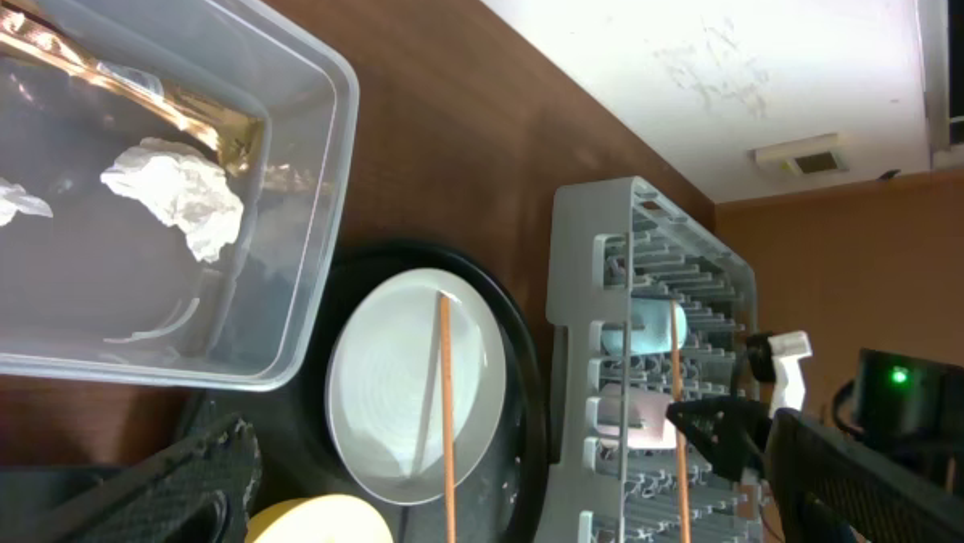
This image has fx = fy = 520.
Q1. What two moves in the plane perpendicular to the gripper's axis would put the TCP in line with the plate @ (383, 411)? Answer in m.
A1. left by 0.105 m and down by 0.223 m

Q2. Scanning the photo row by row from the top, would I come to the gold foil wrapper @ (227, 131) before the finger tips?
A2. yes

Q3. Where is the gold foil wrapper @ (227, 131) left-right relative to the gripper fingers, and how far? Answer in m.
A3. left by 0.175 m

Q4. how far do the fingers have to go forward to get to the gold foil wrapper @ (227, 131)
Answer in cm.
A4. 24.4 cm

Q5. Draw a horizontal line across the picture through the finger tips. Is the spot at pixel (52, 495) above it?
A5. no

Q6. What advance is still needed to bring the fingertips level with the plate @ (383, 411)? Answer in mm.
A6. 247 mm

